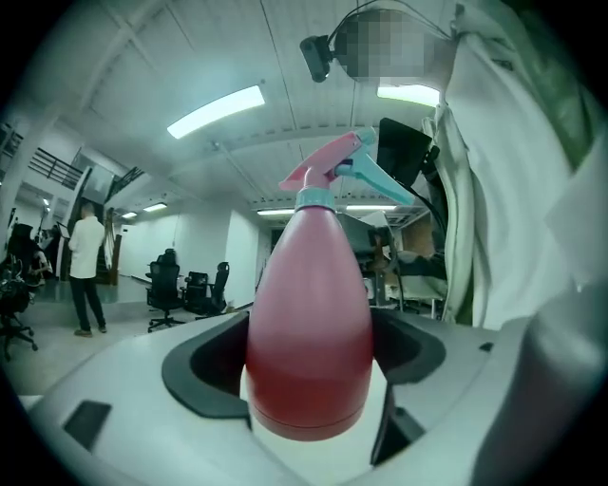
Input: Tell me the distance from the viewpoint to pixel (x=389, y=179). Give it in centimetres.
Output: 11.4 centimetres
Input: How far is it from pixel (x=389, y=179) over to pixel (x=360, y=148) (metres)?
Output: 0.040 metres
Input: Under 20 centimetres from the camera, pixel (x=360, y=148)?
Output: Yes
